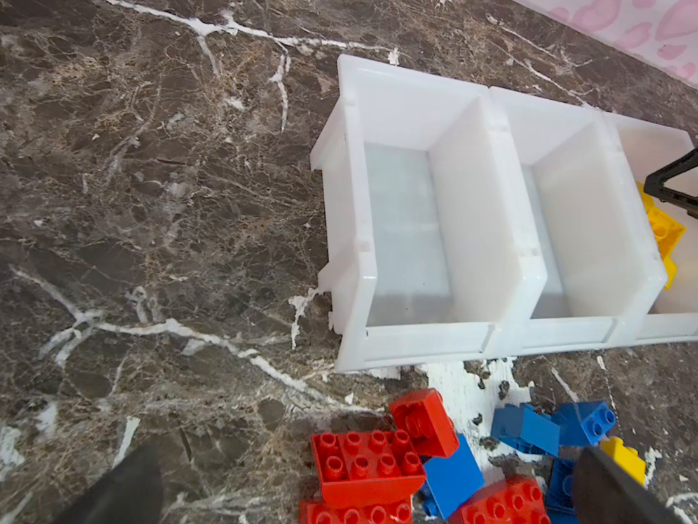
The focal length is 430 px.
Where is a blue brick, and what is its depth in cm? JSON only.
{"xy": [584, 419], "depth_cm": 30.2}
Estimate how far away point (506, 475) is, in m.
0.303
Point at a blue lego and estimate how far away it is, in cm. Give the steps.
Position in the image: (452, 474)
Opposite edges: (424, 498), (474, 458)
Apparent size = √((474 - 424)² + (498 - 458)²) = 64 px
Actual size ≈ 4.1 cm
Depth = focal length × actual size / apparent size = 430 × 4.1 / 64 = 27.5 cm
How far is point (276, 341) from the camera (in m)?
0.274
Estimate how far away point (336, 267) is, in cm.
26.6
